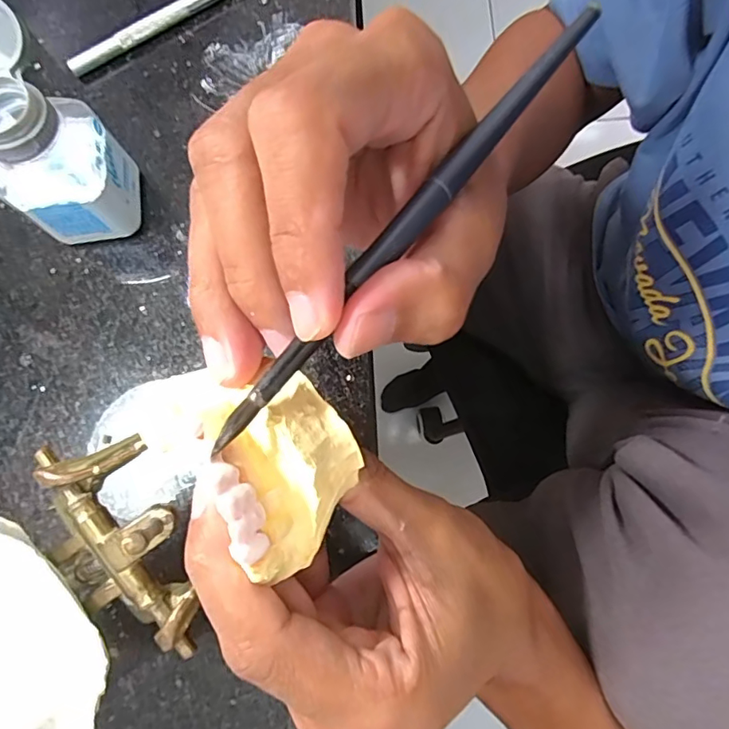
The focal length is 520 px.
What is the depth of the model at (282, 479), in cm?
12.2
